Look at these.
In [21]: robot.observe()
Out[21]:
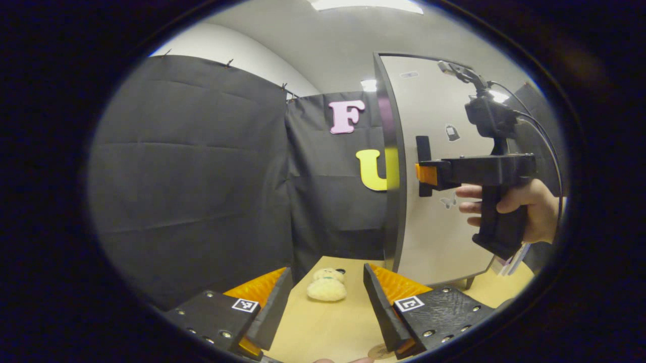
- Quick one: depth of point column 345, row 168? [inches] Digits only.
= 57.0
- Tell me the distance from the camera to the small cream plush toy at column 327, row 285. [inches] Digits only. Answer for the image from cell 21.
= 24.5
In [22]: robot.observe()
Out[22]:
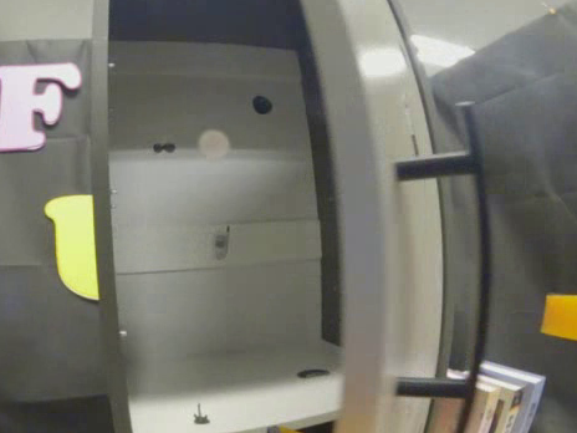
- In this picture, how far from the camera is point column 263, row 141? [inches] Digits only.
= 30.6
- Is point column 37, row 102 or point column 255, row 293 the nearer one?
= point column 255, row 293
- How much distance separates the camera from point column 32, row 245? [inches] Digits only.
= 35.6
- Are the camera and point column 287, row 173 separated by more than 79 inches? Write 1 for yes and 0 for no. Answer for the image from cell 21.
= 0
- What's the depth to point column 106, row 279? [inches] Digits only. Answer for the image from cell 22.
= 12.8
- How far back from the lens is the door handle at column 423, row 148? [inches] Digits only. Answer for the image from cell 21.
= 14.7
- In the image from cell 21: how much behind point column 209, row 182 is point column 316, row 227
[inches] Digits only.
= 21.7
